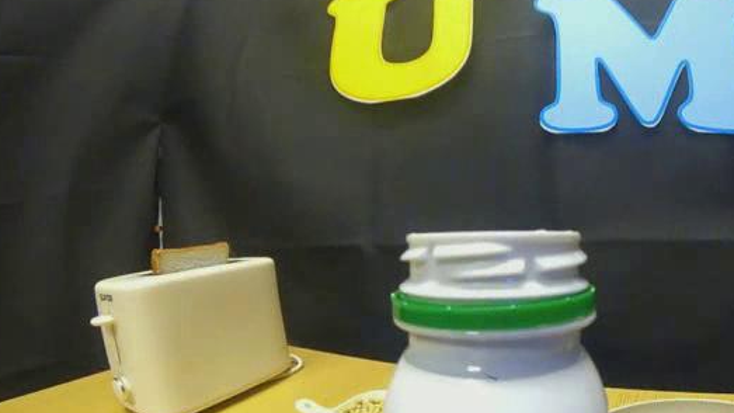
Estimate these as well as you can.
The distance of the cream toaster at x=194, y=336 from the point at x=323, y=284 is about 38 centimeters.
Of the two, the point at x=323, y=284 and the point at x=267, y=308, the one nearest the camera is the point at x=267, y=308.
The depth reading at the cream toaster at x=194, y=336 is 45 centimeters.
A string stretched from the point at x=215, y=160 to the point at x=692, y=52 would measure 94 centimeters.
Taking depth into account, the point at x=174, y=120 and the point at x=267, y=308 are 82 centimeters apart.
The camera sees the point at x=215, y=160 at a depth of 101 centimeters.
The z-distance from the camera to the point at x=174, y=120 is 114 centimeters.
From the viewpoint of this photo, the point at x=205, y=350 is 45 centimeters away.
